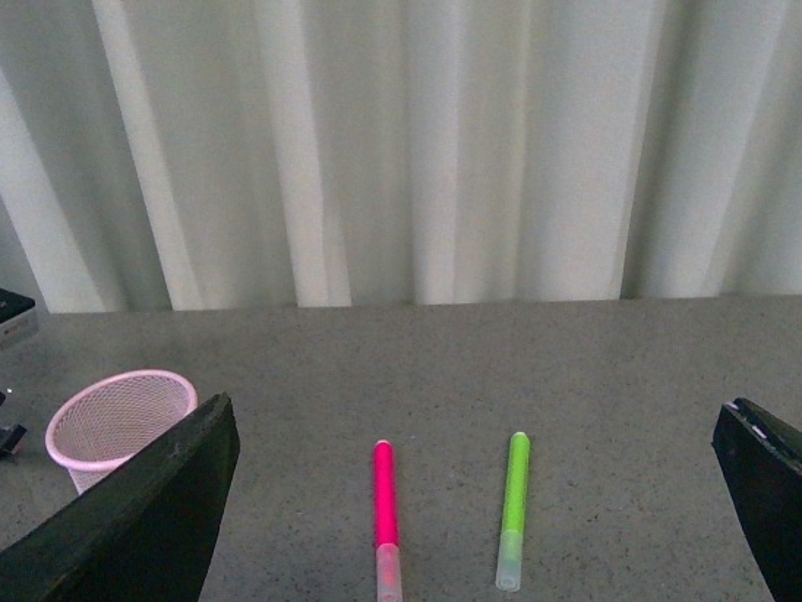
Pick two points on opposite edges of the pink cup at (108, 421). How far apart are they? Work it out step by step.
Actual size ≈ 9.2 cm
Endpoints: (55, 461), (175, 373)
Size in the image = sqrt((175 - 55)^2 + (461 - 373)^2) = 149 px
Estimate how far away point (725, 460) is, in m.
0.10
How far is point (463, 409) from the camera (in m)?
0.52
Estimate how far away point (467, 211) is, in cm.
62.1
